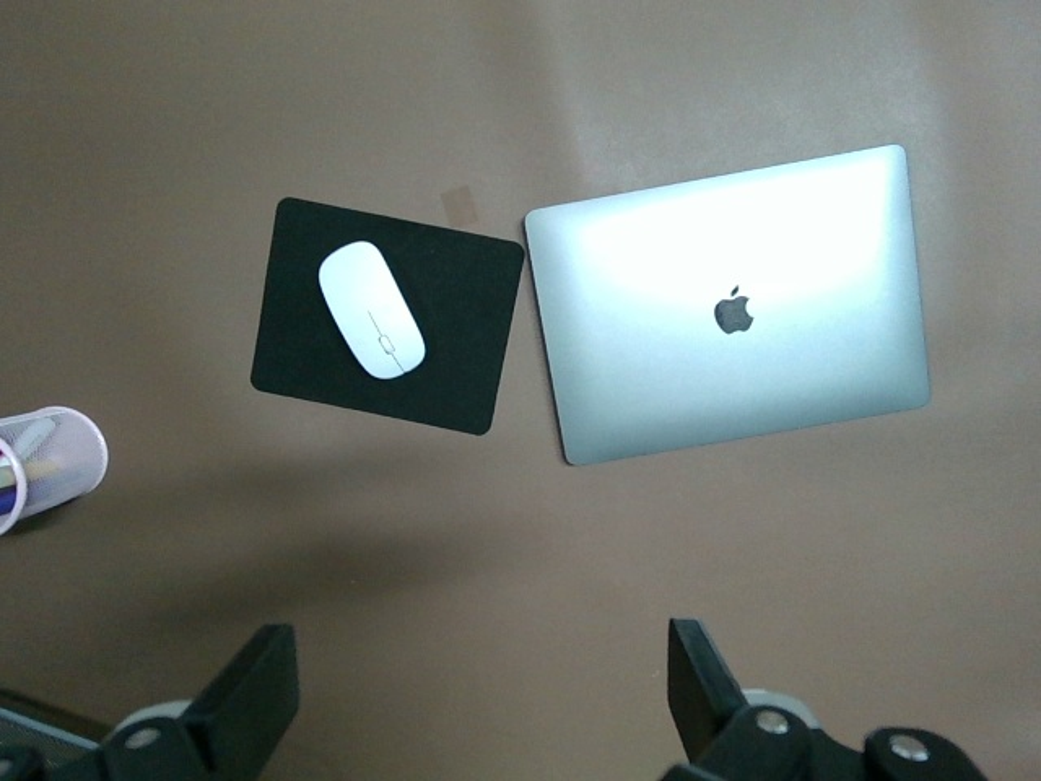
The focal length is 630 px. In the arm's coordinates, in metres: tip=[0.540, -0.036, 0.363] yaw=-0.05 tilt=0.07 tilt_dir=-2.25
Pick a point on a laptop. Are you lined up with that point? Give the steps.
Laptop: pixel (739, 305)
Going straight down, the gripper lands at: (531, 409)
Gap right in the picture ≈ 0.169 m
Gap up in the picture ≈ 0.085 m
Picture right, in the arm's axes = (cos(yaw), sin(yaw)) = (cos(-0.05), sin(-0.05)) = (0.999, -0.050)
Picture up, in the arm's axes = (-sin(yaw), cos(yaw)) = (0.050, 0.999)
Move = gap right × picture right + gap up × picture up = 0.169 × (0.999, -0.050) + 0.085 × (0.050, 0.999) = (0.173, 0.076) m
New position = tip + move = (0.540, -0.036) + (0.173, 0.076) = (0.713, 0.040) m
Distance to move = √(0.173² + 0.076²) = 0.189 m
Lined up (within 0.02 m)? 0.189 ≥ 0.02, so no
